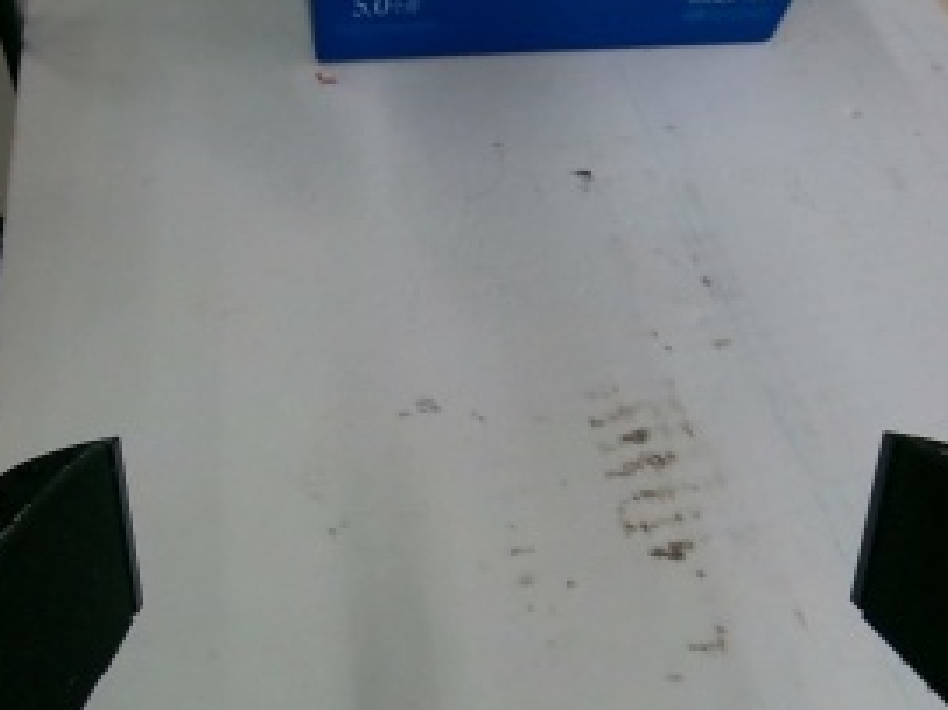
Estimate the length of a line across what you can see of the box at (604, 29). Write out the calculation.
True span ≈ 24.2 cm
Opposite edges: (316, 29), (774, 29)
Apparent span = 774 − 316 = 458 px
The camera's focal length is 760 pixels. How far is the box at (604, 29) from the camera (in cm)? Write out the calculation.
Distance = focal length × true span / apparent span = 760 × 24.2 / 458 = 40.2 cm
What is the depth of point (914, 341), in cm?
32.0
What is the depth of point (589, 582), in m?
0.263
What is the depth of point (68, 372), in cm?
29.1
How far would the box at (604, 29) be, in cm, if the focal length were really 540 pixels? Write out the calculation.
Distance = focal length × true span / apparent span = 540 × 24.2 / 458 = 28.5 cm
